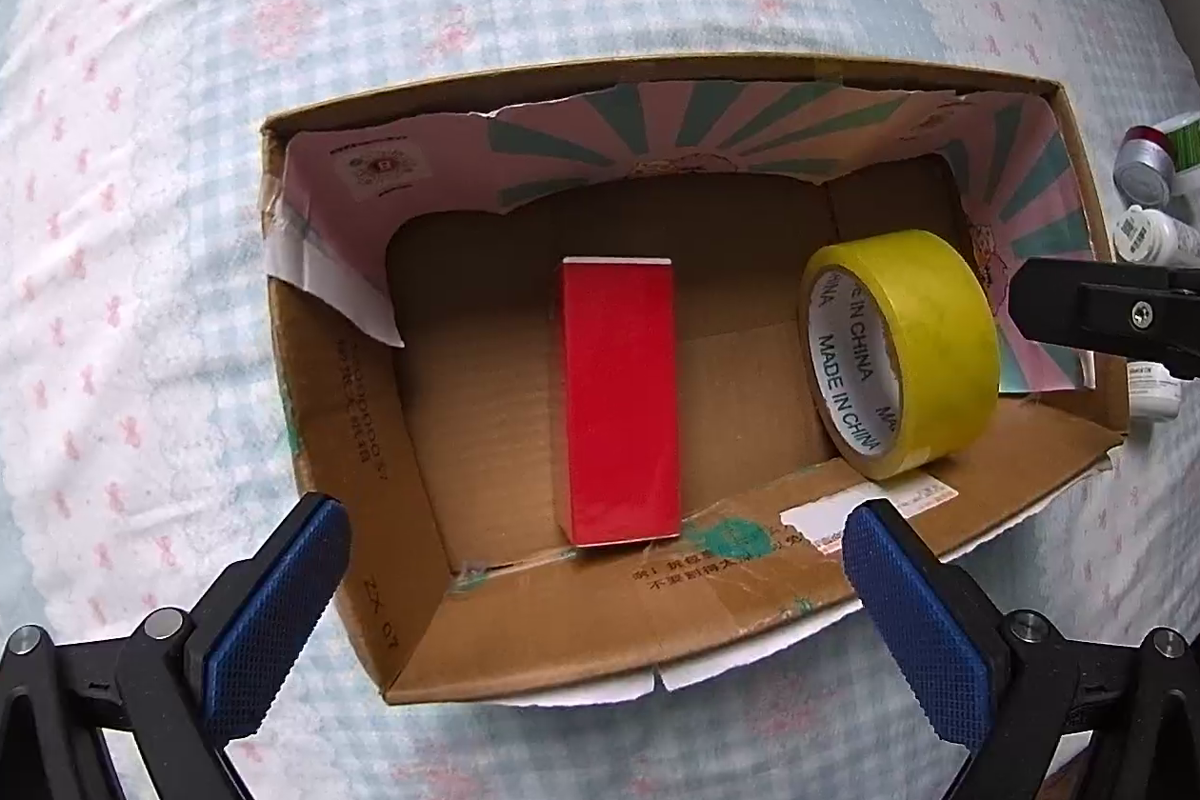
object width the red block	2 inches.
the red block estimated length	4 inches.
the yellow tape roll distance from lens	7 inches.
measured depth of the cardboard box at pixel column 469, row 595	8 inches.
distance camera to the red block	8 inches.
